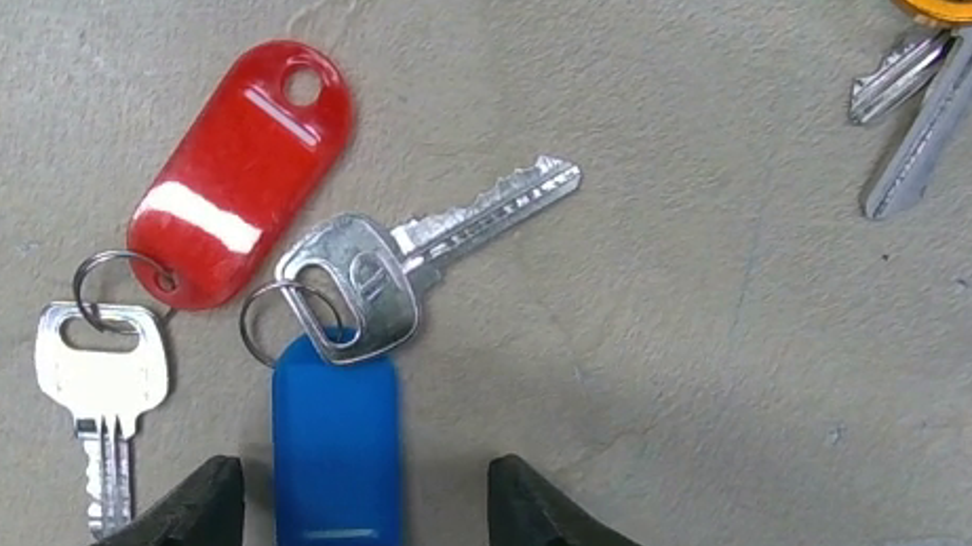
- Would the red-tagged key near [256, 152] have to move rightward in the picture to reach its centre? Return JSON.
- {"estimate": "yes"}
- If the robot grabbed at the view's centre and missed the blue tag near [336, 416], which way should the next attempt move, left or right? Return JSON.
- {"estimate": "left"}
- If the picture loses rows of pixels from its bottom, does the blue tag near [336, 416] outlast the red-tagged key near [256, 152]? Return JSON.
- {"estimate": "no"}
